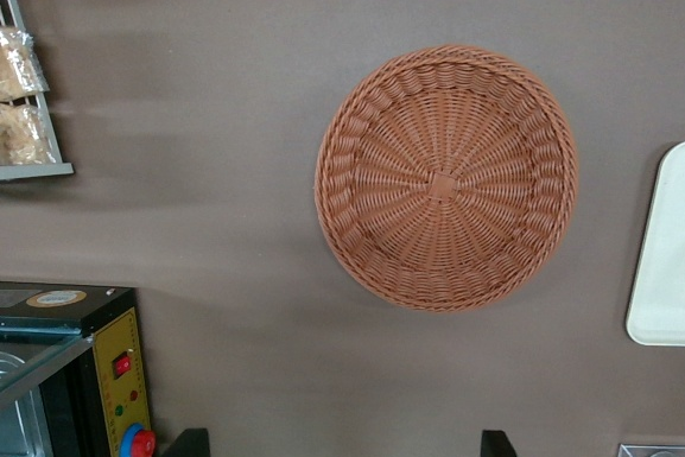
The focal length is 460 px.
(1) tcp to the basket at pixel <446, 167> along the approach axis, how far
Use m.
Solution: 0.414 m
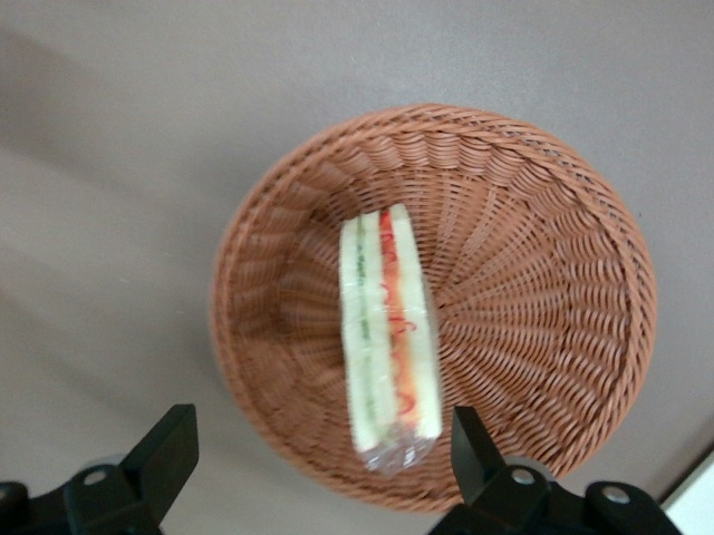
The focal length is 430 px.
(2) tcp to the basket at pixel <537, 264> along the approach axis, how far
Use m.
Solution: 0.151 m
